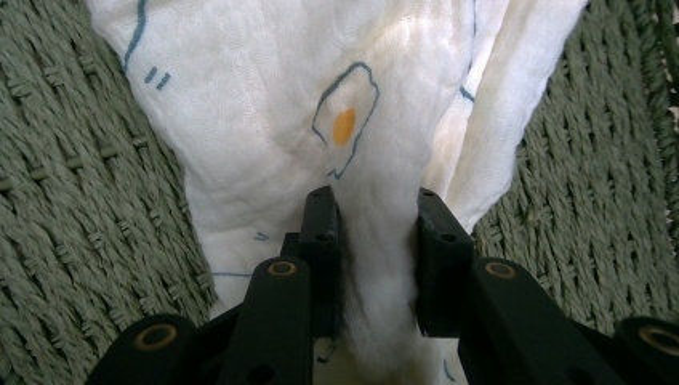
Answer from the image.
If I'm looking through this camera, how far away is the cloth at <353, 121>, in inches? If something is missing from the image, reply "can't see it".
3.6 inches
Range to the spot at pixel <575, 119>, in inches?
5.1 inches
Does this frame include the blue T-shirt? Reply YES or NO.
NO
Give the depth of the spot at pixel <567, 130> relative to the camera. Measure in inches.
5.1 inches
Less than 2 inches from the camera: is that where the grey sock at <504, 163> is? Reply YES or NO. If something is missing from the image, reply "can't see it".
can't see it
